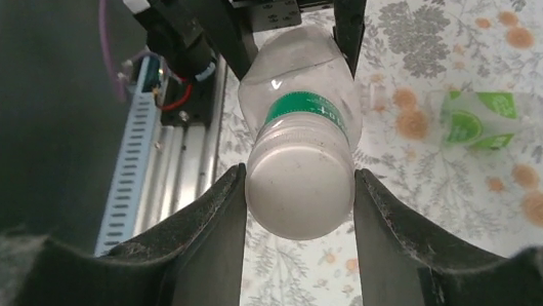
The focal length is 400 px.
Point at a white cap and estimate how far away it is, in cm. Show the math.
Position in the image: (299, 177)
Opposite edges: (300, 113), (300, 239)
Apparent size = 239 - 113 = 126 px
True size ~ 4.7 cm
Distance = focal length * true size / apparent size = 400 * 4.7 / 126 = 14.9 cm
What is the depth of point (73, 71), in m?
0.619
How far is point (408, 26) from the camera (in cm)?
61.3
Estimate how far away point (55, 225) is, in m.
0.488
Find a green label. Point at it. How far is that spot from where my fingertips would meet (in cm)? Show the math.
Where the fingertips would meet: at (302, 176), depth ~ 14.9 cm
Green label: at (295, 101), depth ~ 17.3 cm
Forward = object depth - fingertip depth = 17.3 - 14.9 = 2.4 cm
Right of the fingertips ~ -0.3 cm
Down from the fingertips ~ -2.9 cm
Straight-line distance = sqrt(forward**2 + right**2 + down**2) = sqrt(2.4**2 + (-0.3)**2 + (-2.9)**2) = 3.8 cm
